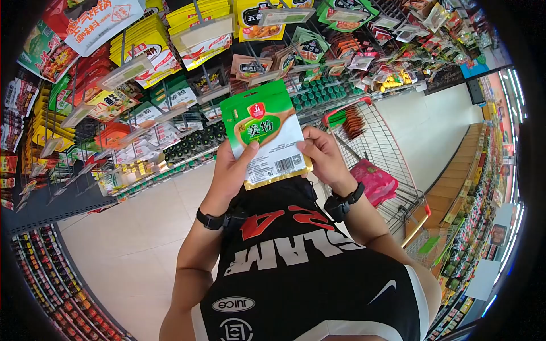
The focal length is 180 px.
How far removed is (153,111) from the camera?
50.2 cm

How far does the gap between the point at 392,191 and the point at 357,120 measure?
48.5 cm

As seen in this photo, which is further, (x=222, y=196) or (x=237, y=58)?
(x=237, y=58)

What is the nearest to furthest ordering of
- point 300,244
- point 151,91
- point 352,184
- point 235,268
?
point 235,268, point 300,244, point 352,184, point 151,91

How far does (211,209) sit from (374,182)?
0.888 meters

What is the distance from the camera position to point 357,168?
38.75 inches

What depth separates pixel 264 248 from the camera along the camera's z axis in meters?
0.287

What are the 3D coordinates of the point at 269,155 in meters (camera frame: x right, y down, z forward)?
(0.009, -0.014, 0.312)

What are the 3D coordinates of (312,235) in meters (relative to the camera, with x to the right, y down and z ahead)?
(0.090, 0.135, 0.298)

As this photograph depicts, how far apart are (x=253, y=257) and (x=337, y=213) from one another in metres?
0.182

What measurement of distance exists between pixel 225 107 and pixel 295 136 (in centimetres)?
14.4

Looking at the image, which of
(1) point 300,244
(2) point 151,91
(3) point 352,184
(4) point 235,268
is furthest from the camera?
(2) point 151,91

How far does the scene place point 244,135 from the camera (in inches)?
12.60

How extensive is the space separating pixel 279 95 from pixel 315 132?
3.77 inches

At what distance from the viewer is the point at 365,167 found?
3.095 feet

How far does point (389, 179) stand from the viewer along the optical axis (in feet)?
2.644

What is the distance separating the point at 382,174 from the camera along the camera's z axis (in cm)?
84.1

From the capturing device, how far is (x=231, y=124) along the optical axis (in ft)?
1.053

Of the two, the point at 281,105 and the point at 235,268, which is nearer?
the point at 235,268

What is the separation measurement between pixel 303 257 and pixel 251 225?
0.139 metres

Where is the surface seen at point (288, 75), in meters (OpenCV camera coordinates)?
(0.117, -0.411, 0.741)

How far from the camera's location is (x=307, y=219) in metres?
0.336
